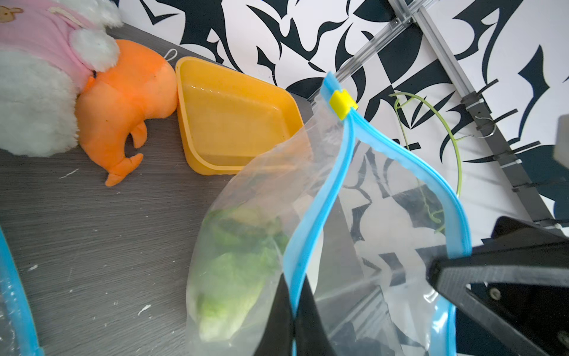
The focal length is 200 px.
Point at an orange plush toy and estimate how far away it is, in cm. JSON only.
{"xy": [129, 94], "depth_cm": 30.6}
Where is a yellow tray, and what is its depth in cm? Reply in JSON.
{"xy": [238, 114], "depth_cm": 54.1}
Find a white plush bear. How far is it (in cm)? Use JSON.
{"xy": [56, 45], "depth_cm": 25.1}
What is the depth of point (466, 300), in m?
0.11
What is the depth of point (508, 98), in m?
0.47
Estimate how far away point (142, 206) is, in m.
0.33
